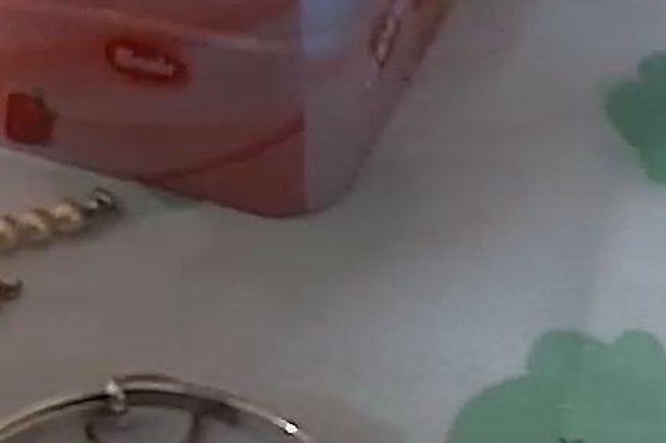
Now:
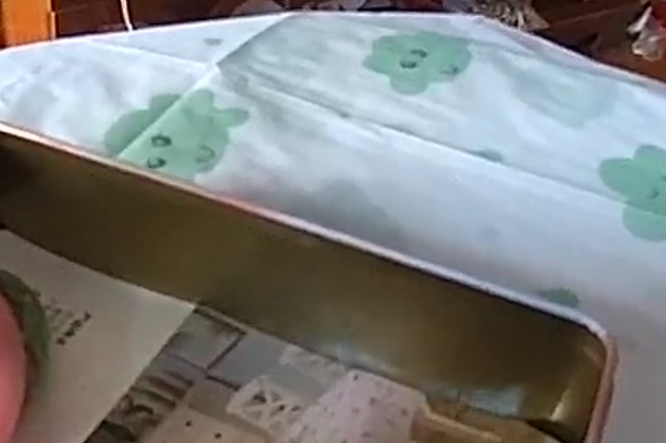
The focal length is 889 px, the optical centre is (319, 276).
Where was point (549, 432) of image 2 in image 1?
out of view
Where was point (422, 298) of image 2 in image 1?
out of view
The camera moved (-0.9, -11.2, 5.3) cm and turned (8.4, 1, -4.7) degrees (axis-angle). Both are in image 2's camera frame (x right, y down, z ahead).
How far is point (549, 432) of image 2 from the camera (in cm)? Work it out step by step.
Match in image 1: out of view, so can't triangulate
Depth by eye ≈ 21.8 cm
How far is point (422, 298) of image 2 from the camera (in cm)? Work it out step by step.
Match in image 1: out of view, so can't triangulate
Depth by eye ≈ 21.2 cm
